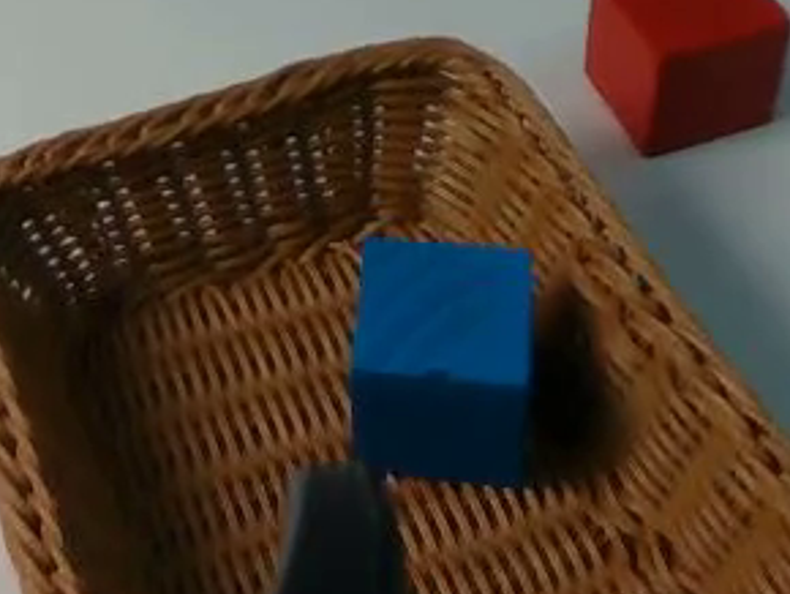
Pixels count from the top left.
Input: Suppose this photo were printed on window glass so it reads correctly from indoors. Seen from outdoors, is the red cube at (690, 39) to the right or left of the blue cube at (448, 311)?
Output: Left.
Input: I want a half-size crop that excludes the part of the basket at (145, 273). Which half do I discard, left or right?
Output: Left.
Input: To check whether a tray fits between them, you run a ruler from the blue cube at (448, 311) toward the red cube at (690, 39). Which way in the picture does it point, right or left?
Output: Right.
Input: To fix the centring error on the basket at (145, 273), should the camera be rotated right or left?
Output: Left.
